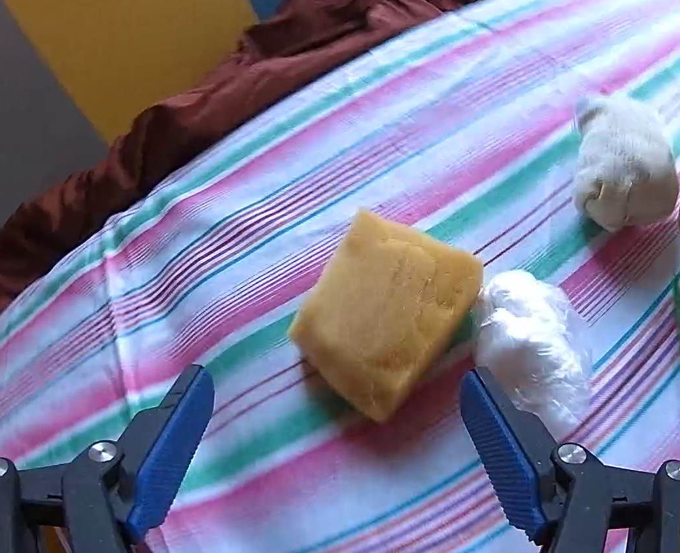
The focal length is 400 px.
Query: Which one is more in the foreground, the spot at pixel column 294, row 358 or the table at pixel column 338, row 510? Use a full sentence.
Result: Between the table at pixel column 338, row 510 and the spot at pixel column 294, row 358, the nearer to the camera turns out to be the table at pixel column 338, row 510.
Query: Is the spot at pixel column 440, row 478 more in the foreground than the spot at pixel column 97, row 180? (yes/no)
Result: Yes
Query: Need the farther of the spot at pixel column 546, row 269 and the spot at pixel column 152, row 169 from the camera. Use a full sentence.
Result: Comparing the spot at pixel column 546, row 269 with the spot at pixel column 152, row 169, the object at greater depth is the spot at pixel column 152, row 169.
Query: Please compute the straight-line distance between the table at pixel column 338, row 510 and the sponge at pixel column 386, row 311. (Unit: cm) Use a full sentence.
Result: The distance of the table at pixel column 338, row 510 from the sponge at pixel column 386, row 311 is about 8.5 cm.
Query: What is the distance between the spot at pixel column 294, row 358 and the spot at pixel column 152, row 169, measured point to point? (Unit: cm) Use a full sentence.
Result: The spot at pixel column 294, row 358 and the spot at pixel column 152, row 169 are 20.0 cm apart.
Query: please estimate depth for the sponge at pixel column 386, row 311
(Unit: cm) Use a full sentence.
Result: As far as I can tell, the sponge at pixel column 386, row 311 is 14.9 cm from the camera.
